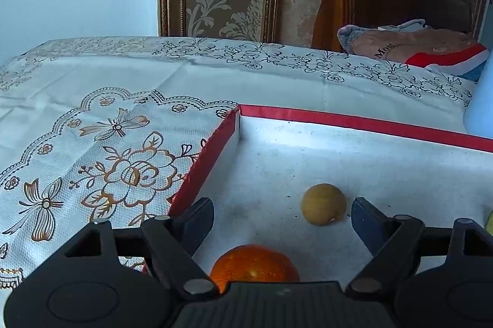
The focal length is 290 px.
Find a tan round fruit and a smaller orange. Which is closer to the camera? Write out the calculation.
Tan round fruit: at (323, 203), depth ≈ 17.7 cm
Smaller orange: at (244, 263), depth ≈ 12.0 cm
Comparison: 12.0 < 17.7
Closer to the camera: smaller orange
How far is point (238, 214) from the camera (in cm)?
18.3
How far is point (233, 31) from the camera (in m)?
0.885
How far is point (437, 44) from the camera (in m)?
1.138
